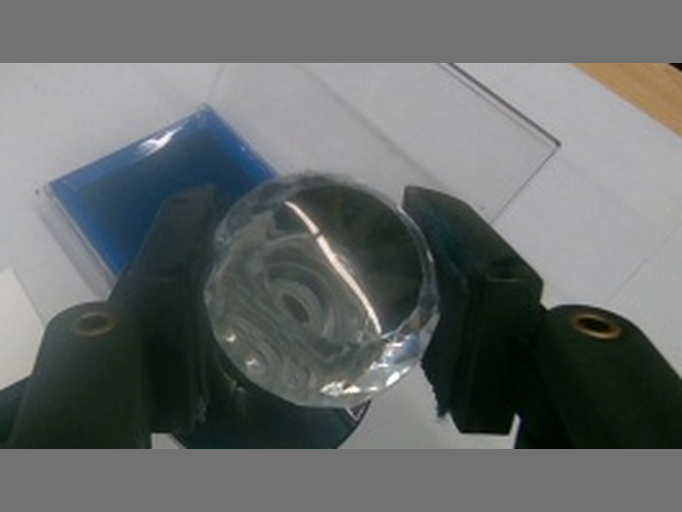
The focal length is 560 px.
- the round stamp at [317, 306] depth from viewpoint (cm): 9
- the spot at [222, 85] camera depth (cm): 26
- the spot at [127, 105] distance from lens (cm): 27
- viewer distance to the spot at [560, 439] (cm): 7
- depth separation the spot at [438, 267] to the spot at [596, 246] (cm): 20
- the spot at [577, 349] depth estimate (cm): 7
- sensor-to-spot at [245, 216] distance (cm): 9
